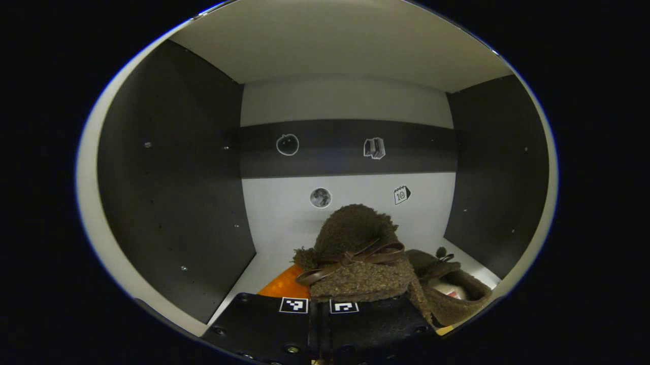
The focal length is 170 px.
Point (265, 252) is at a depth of 33.5cm.
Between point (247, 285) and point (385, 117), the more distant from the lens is point (385, 117).
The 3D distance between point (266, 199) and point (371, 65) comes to 36.0cm.
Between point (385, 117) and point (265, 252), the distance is 42.8cm.
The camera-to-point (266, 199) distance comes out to 30.7cm.
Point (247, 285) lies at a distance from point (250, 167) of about 25.9cm.
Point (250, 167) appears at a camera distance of 29.3cm.
